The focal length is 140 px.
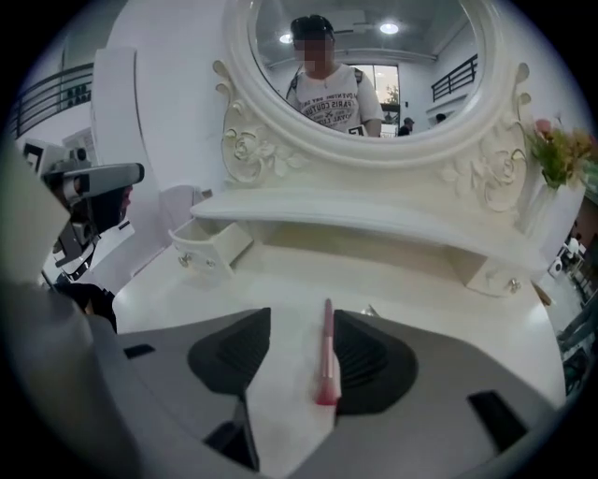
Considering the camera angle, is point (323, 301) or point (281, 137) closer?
point (323, 301)

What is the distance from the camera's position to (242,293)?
19.7 centimetres

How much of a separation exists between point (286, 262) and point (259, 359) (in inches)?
6.72

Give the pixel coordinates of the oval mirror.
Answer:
[374,153]

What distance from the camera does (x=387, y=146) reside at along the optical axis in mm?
170

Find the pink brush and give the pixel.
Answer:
[326,355]

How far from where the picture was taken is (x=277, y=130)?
215 millimetres

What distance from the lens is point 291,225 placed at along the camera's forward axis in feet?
1.054

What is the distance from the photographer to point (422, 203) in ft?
0.641

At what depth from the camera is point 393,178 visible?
0.199 meters

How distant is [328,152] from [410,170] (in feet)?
0.453

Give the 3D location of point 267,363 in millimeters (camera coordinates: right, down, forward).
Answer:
(-35, 133, 122)

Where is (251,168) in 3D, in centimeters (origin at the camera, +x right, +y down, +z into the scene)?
(-11.0, -16.3, 29.1)

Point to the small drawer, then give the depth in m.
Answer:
(197, 254), 0.195 m

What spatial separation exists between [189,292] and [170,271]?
0.343ft

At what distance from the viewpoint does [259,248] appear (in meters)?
0.275

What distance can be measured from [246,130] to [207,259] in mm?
265

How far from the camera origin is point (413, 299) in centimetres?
15.6

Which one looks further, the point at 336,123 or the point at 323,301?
the point at 336,123

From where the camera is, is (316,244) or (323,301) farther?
(316,244)
